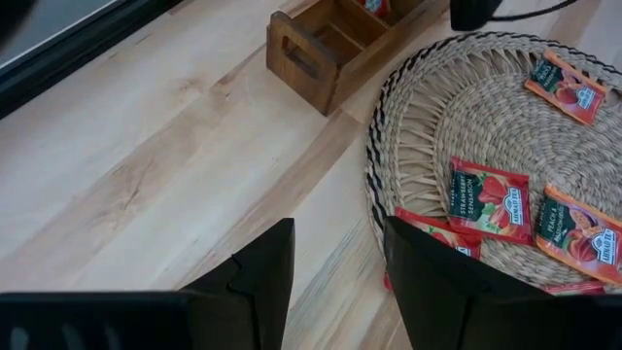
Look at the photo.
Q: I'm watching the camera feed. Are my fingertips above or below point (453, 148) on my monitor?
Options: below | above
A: below
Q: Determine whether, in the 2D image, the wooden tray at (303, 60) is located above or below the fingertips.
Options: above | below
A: above
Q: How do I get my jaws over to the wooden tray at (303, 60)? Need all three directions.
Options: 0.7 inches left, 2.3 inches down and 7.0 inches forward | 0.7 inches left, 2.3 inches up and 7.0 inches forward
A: 0.7 inches left, 2.3 inches up and 7.0 inches forward
